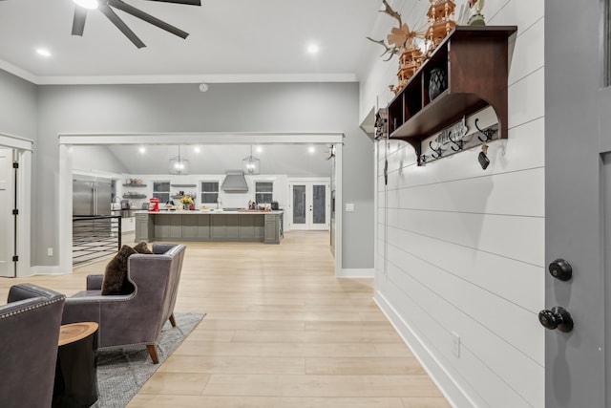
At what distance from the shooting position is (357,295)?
12.2 ft

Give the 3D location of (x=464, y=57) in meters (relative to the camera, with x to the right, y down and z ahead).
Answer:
(0.65, -0.60, 1.24)

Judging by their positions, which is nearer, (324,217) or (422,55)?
(422,55)

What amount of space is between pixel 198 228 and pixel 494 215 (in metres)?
8.24

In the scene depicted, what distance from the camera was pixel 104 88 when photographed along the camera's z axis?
4.63m

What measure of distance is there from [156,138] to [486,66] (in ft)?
15.0

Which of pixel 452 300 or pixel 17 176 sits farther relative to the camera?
pixel 17 176

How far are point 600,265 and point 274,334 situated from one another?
2360 millimetres

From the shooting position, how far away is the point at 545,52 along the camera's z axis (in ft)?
3.24

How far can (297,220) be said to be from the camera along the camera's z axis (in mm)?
11992

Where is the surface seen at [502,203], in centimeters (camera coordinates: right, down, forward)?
(85, 0, 130)

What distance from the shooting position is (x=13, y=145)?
4.33 metres

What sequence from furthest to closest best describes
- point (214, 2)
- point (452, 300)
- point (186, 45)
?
point (186, 45)
point (214, 2)
point (452, 300)

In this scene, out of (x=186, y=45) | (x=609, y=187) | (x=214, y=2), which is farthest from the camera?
(x=186, y=45)

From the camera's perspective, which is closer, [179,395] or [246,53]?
[179,395]

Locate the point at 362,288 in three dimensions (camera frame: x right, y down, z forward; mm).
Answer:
(757, 1119, 4035)

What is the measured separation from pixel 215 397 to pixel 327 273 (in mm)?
3148

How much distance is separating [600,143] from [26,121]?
6.30 m

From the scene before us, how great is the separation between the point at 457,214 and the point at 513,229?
462mm

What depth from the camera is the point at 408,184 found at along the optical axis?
2.52m

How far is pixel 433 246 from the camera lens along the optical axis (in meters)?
2.00

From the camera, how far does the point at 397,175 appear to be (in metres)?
2.79

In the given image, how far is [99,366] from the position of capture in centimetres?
213
